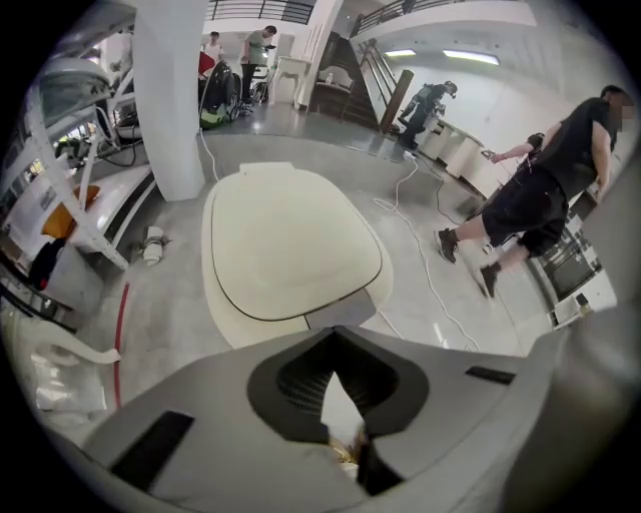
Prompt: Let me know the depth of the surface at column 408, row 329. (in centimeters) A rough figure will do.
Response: 53 cm.

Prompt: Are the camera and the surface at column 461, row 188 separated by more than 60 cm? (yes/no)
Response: Yes.

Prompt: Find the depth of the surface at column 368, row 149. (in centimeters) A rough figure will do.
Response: 88 cm.

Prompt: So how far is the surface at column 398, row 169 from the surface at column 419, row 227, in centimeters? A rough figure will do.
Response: 45 cm.

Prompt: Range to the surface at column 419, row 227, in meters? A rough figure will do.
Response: 0.99 m.

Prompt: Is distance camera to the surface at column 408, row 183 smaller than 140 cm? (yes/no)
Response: Yes.

